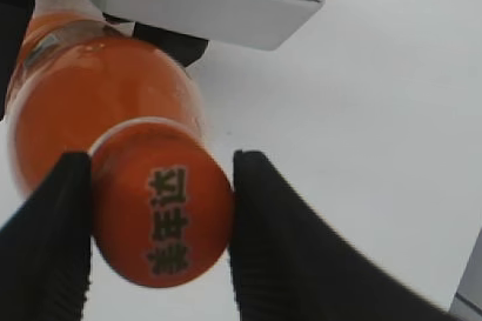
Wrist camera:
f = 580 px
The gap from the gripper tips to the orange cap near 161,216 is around 1.3cm.
